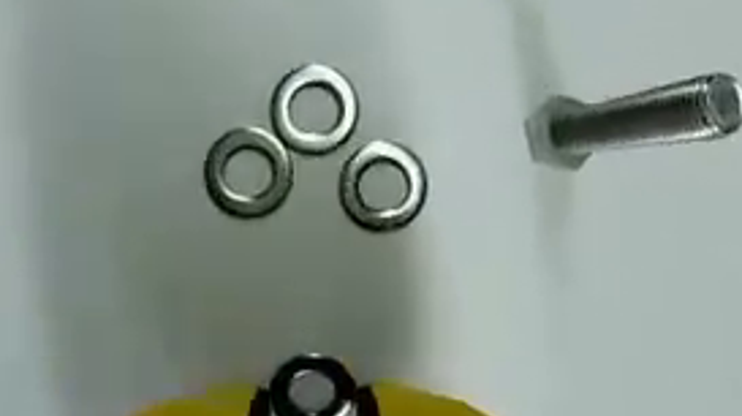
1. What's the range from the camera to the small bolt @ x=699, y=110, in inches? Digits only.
2.7
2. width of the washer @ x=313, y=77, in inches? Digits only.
0.8
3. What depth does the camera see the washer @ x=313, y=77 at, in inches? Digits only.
5.1
